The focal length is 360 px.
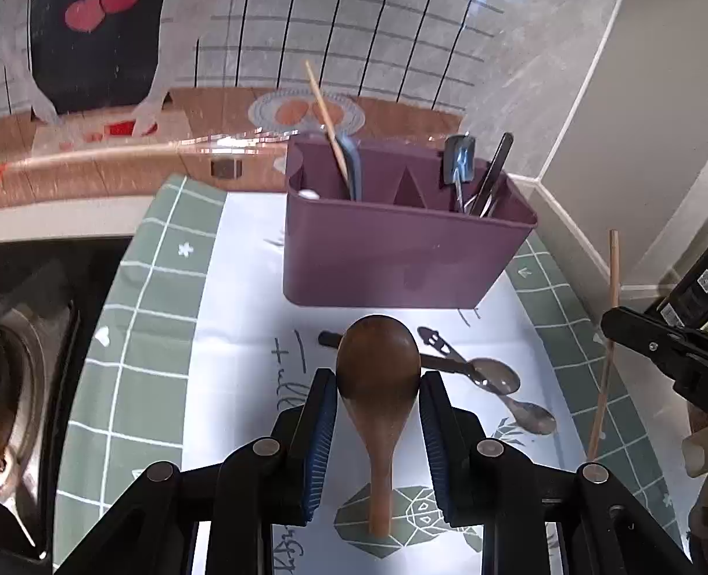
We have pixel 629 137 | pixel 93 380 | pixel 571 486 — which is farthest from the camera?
pixel 629 137

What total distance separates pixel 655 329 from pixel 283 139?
13.87 inches

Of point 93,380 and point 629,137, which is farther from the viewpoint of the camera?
point 629,137

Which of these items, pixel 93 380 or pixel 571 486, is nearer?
pixel 571 486

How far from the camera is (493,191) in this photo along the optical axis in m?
0.291

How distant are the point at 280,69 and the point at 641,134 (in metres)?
0.371

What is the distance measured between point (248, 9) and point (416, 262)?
266 millimetres

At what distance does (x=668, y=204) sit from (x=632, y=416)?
0.209 m

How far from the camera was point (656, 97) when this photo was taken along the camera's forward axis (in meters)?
0.225

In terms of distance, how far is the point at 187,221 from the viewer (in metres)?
0.306

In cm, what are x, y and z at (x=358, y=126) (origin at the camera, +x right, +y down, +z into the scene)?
(0.3, -16.6, 34.3)

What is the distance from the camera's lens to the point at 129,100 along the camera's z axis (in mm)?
266

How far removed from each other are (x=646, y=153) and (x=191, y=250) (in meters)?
0.454

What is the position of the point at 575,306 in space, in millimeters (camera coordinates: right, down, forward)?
(240, 22, 334)

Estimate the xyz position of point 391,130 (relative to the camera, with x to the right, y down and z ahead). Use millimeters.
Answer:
(38, -166, 352)

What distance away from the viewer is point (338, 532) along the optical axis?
17.3 cm

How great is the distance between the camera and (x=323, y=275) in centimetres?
25.6

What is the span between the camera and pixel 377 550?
16.8cm

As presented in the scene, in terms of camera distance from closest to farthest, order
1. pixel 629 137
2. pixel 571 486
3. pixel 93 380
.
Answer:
pixel 571 486, pixel 93 380, pixel 629 137

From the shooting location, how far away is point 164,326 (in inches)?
9.23

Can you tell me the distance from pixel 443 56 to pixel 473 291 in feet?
0.768

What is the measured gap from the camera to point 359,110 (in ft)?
1.081
